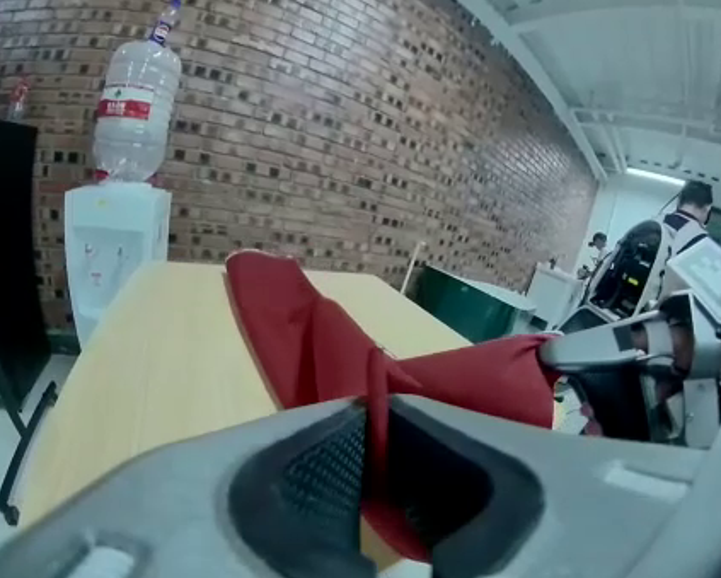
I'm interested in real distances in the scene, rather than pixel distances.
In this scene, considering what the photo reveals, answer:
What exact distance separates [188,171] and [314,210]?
24.64 inches

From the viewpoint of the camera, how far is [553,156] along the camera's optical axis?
7.363 ft

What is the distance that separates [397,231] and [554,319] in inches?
101.32

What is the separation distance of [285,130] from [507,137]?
181.3cm

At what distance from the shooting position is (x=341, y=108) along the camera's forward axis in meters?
1.13

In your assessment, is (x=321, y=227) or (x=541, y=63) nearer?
(x=321, y=227)

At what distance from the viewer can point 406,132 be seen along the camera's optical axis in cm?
135.0

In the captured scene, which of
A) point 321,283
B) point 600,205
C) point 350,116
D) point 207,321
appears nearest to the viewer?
point 207,321

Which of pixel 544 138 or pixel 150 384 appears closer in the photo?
pixel 150 384

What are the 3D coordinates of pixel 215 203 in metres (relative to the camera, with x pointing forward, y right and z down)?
(1.063, -0.662, -0.378)

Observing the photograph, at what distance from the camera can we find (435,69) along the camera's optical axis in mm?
1245

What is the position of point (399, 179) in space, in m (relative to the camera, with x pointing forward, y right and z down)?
(1.465, 0.232, -0.660)

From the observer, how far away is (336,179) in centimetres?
128.6

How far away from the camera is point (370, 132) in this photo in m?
1.25

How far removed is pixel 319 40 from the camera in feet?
3.04

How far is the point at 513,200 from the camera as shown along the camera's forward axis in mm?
2125

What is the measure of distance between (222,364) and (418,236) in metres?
1.58

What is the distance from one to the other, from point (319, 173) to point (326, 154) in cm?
10.2

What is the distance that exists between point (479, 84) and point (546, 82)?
1154 mm

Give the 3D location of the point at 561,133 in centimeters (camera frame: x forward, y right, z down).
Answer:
(219.7, 232.3, -179.3)

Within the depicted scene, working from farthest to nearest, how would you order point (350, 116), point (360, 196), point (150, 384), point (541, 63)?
1. point (541, 63)
2. point (360, 196)
3. point (350, 116)
4. point (150, 384)

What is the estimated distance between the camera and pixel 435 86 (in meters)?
1.30

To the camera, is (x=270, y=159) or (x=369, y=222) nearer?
(x=270, y=159)
